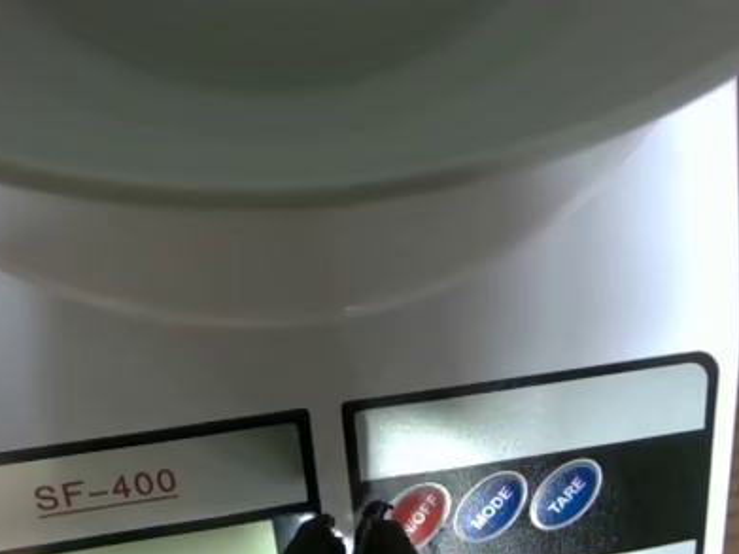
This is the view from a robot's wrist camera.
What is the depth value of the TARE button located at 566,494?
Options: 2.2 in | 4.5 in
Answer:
4.5 in
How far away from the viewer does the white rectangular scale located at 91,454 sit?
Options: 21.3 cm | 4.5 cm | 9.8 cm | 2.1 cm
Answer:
9.8 cm
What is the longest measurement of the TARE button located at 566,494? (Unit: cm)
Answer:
1.6 cm
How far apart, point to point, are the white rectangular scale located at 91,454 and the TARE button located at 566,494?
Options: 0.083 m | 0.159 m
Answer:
0.083 m
